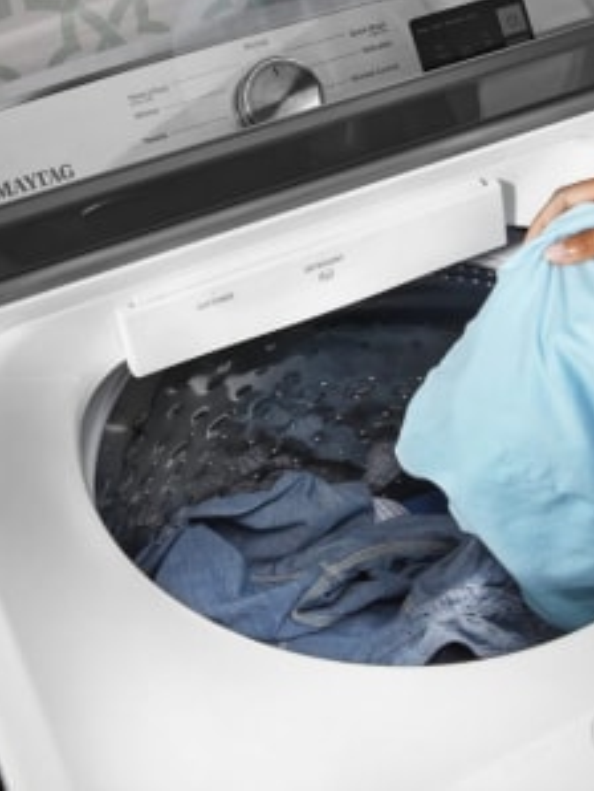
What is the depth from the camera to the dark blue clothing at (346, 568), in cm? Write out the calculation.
Edges: (171, 520), (553, 637)
True size parallel to the image plane: about 34.0 cm
Size in pixels = sqrt((553 - 171)^2 + (637 - 520)^2) = 400 px
Focal length: about 1180 px
Distance from the camera = focal length * true size / size in pixels = 1180 * 34.0 / 400 = 100.3 cm
